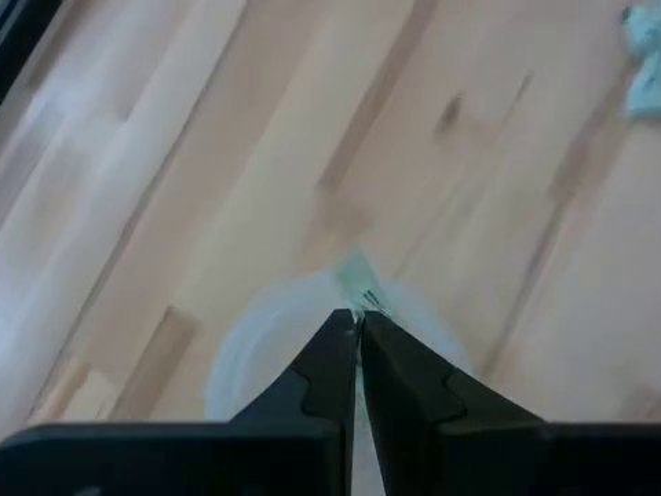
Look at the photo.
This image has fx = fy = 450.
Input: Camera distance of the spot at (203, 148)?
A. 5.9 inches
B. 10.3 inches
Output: B
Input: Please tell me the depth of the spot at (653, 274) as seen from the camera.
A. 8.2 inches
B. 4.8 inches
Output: A
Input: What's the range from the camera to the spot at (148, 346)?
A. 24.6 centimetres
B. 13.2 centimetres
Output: A
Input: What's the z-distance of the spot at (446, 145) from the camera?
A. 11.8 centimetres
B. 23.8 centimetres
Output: B
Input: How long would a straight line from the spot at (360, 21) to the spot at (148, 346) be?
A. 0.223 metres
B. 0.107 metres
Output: A
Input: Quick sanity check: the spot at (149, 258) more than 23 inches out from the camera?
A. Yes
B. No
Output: B
